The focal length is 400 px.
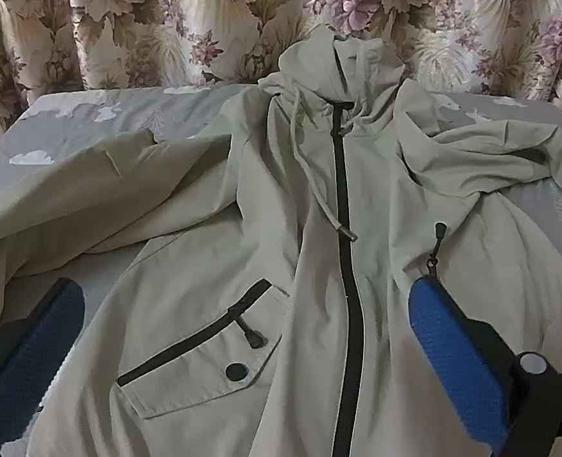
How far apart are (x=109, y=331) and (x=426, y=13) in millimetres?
723

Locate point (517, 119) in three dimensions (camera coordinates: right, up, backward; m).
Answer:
(0.419, 0.172, -0.586)

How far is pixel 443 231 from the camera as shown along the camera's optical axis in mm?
329

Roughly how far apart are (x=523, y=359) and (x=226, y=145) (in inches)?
14.57

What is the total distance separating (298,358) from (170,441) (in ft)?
0.336

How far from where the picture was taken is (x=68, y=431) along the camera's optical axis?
0.687ft

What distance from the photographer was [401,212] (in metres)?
0.349

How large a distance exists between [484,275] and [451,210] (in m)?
0.074

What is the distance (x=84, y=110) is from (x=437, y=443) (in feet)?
2.056

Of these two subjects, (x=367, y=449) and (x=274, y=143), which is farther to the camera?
(x=274, y=143)

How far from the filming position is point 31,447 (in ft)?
0.649

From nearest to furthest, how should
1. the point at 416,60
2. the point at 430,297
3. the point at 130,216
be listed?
1. the point at 430,297
2. the point at 130,216
3. the point at 416,60

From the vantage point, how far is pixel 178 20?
577 mm

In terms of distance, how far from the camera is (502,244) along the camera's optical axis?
1.177 feet

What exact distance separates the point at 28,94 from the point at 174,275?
1.830 feet

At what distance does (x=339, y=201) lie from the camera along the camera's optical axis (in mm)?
418

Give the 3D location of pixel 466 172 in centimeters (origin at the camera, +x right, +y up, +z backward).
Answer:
(20.6, 5.5, -40.1)

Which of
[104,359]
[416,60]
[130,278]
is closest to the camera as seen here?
[104,359]

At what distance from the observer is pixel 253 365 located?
0.912 feet

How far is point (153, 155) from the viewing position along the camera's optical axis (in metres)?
0.345

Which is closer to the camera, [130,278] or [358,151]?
[130,278]

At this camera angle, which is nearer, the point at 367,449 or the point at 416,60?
the point at 367,449

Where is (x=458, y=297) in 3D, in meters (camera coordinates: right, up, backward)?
(0.154, -0.063, -0.317)
